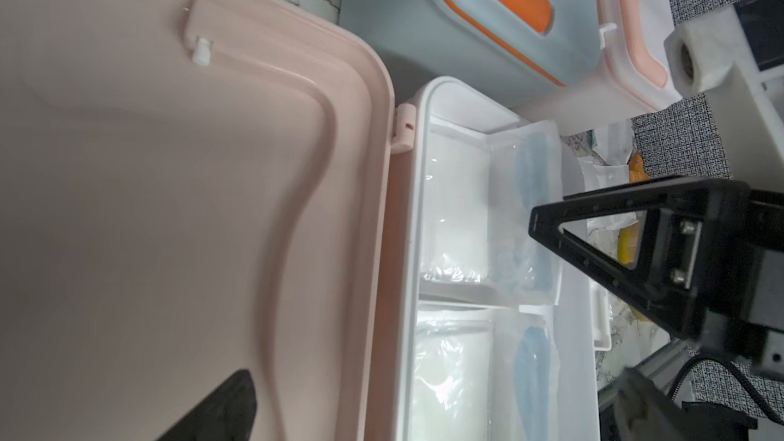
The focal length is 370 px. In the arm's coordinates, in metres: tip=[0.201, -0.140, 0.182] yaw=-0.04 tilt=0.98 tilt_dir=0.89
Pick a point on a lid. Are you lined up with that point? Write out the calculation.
Lid: at (138, 210)
Going straight down, the gripper lands at: (314, 351)
Offset right in the picture ≈ -0.062 m
Offset up in the picture ≈ 0.047 m
Picture right, in the arm's axes = (cos(yaw), sin(yaw)) = (cos(-0.04), sin(-0.04)) = (0.999, -0.040)
Picture up, in the arm's axes = (-sin(yaw), cos(yaw)) = (0.040, 0.999)
Move = offset right · picture right + offset up · picture up = -0.062 · (0.999, -0.040) + 0.047 · (0.040, 0.999) = (-0.060, 0.049) m
New position = tip + move = (0.201, -0.140) + (-0.060, 0.049) = (0.141, -0.091) m
Length of the move = √((-0.060)² + 0.049²) = 0.077 m
Lined up (within 0.02 m)? 0.077 ≥ 0.02, so no
